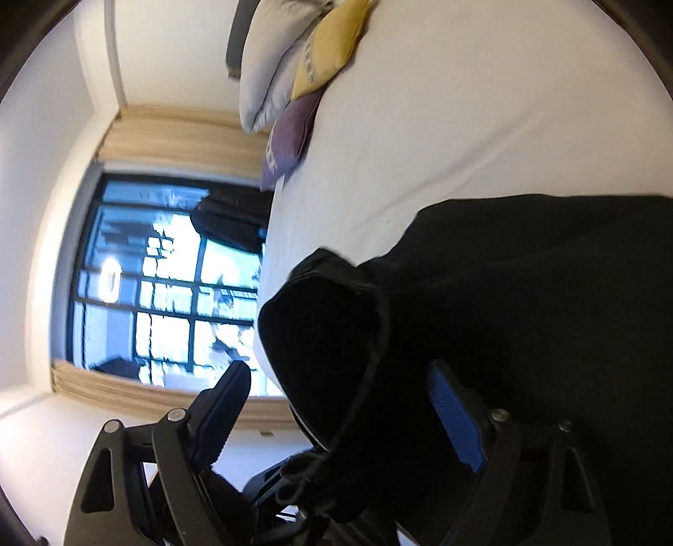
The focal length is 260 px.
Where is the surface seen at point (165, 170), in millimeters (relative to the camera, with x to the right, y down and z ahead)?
(-1562, -1113, 1835)

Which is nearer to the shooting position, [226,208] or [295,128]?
[295,128]

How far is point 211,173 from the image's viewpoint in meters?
2.016

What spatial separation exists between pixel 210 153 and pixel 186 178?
0.338 meters

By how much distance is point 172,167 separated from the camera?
6.002 ft

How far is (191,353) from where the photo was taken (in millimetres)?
2345

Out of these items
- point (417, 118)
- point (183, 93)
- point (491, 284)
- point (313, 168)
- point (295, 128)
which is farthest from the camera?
point (183, 93)

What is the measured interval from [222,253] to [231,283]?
313 millimetres

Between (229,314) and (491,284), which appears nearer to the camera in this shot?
(491,284)

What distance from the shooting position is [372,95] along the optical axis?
1.153 ft

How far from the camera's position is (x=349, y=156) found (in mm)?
402

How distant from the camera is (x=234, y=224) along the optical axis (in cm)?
188.7

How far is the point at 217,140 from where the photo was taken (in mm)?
1991

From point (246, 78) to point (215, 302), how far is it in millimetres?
1980

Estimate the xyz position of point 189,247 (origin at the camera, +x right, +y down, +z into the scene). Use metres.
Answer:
(-1.439, -0.421, 2.253)

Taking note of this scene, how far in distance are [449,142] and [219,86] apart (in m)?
2.583

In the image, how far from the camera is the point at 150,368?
2130mm

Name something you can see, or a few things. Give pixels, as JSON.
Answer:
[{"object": "large window", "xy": [168, 286]}, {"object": "jeans", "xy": [526, 303]}]
